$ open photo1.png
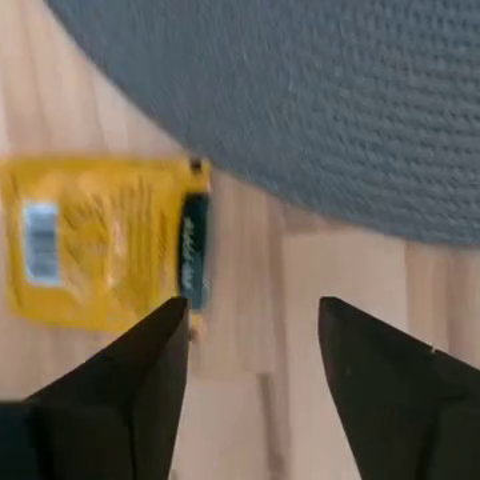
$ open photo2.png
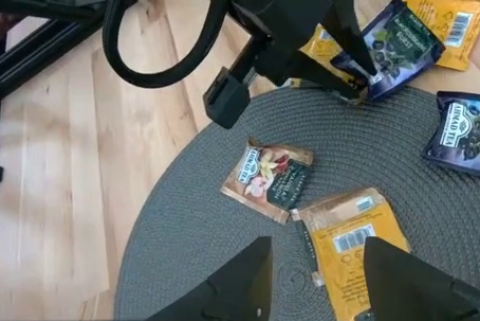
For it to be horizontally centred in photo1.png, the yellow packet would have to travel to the right.
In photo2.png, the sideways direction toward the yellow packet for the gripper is right.
